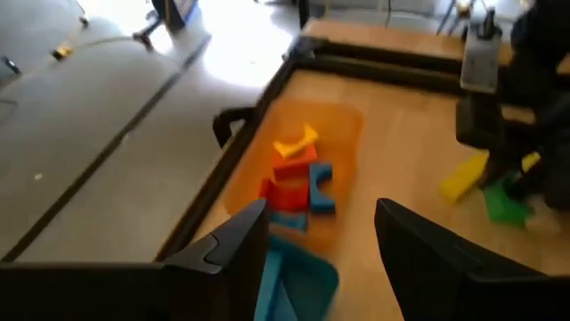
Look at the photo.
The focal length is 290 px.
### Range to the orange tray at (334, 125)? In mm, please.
Roughly 410 millimetres.

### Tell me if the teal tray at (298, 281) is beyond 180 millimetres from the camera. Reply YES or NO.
YES.

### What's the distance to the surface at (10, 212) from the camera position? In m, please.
Maybe 1.459 metres.

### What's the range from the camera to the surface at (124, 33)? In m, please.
The surface at (124, 33) sits about 2.432 metres away.

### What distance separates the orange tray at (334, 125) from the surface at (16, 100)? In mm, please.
Straight line: 2608 millimetres.

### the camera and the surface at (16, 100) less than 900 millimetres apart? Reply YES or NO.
NO.

